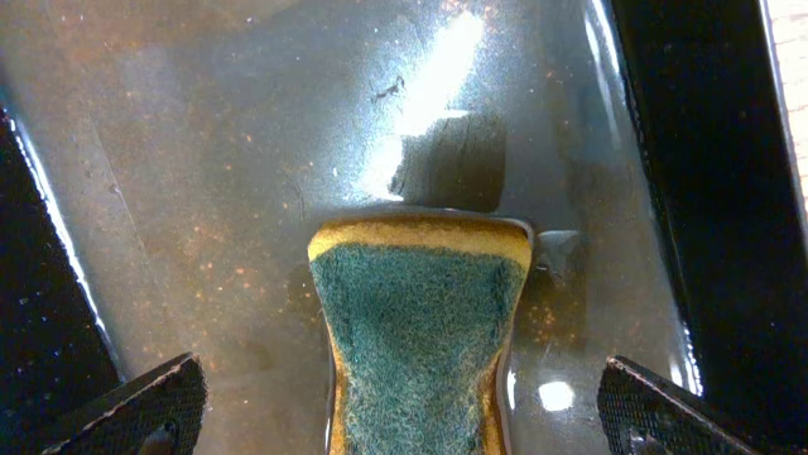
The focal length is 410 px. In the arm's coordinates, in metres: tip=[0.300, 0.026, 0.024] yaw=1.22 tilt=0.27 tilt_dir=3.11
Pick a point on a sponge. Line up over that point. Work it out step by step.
Sponge: pixel (423, 315)
Spot straight below the gripper: (403, 353)
Error right in the picture ≈ 0.005 m
Error up in the picture ≈ 0.010 m
Picture right, in the arm's axes = (cos(yaw), sin(yaw)) = (cos(1.22), sin(1.22)) = (0.344, 0.939)
Picture up, in the arm's axes = (-sin(yaw), cos(yaw)) = (-0.939, 0.344)
Move = error right × picture right + error up × picture up = 0.005 × (0.344, 0.939) + 0.010 × (-0.939, 0.344) = (-0.008, 0.008) m
Goal = tip + move = (0.300, 0.026) + (-0.008, 0.008) = (0.292, 0.034) m
Length of the move = √((-0.008)² + 0.008²) = 0.011 m
Already lined up (within 0.02 m)? 0.011 < 0.02, so yes
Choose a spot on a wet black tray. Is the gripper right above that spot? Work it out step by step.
Wet black tray: pixel (190, 151)
Spot straight below the gripper: (403, 353)
Error right in the picture ≈ -0.068 m
Error up in the picture ≈ 0.052 m
Picture right, in the arm's axes = (cos(yaw), sin(yaw)) = (cos(1.22), sin(1.22)) = (0.344, 0.939)
Picture up, in the arm's axes = (-sin(yaw), cos(yaw)) = (-0.939, 0.344)
Move = error right × picture right + error up × picture up = -0.068 × (0.344, 0.939) + 0.052 × (-0.939, 0.344) = (-0.072, -0.046) m
Goal = tip + move = (0.300, 0.026) + (-0.072, -0.046) = (0.228, -0.020) m
Length of the move = √((-0.072)² + (-0.046)²) = 0.085 m
Lined up (within 0.02 m)? 0.085 ≥ 0.02, so no
